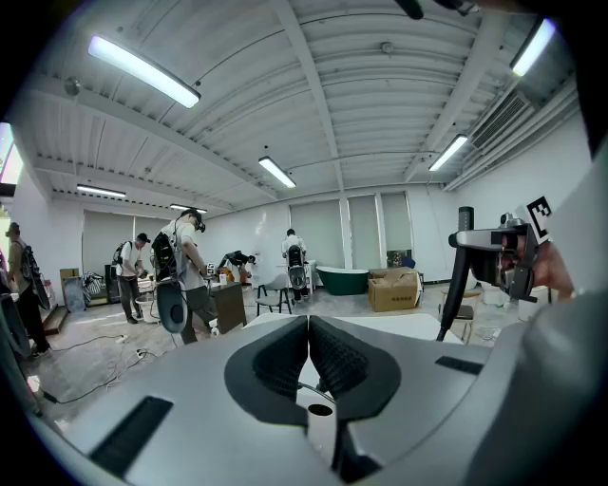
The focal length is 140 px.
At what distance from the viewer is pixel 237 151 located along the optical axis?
2091mm

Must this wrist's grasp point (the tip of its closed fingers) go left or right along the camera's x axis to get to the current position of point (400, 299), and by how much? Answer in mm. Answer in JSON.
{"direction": "right", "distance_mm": 1595}

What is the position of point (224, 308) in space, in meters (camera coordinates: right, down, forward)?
(-1.011, 0.764, 1.523)

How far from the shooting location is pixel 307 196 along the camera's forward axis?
4211 millimetres

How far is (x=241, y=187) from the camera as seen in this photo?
3533mm

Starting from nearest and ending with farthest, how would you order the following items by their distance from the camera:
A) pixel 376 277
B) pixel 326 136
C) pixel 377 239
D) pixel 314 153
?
pixel 326 136, pixel 314 153, pixel 376 277, pixel 377 239

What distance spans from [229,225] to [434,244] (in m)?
6.632

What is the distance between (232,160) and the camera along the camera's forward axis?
7.646 ft

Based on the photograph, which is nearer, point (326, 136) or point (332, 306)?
point (326, 136)

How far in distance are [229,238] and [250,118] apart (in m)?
4.275

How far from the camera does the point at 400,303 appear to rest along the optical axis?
7.047ft

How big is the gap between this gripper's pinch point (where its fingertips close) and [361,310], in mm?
2716

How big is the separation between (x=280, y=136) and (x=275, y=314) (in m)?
2.444

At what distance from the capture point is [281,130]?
1.768 metres

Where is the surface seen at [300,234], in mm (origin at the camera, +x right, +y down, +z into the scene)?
(-215, -323, 4360)

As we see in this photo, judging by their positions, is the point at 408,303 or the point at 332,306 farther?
the point at 332,306

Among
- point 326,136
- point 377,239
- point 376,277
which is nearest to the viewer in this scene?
point 326,136

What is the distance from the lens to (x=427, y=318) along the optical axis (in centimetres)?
86.7

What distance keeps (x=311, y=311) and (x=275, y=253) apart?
7.735 ft

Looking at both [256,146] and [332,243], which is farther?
[332,243]

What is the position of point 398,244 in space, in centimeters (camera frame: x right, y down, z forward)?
(252.5, -3.0, 360.1)

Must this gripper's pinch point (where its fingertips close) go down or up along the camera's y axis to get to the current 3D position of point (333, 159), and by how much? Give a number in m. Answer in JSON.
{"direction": "up", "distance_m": 1.600}

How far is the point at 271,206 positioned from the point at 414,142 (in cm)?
410.4

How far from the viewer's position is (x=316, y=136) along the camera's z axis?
193.9 centimetres

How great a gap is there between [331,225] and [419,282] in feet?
8.859

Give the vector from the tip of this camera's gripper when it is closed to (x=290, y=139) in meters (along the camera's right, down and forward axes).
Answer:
(-0.287, -1.756, 1.859)

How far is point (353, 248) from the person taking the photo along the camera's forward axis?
396.3 centimetres
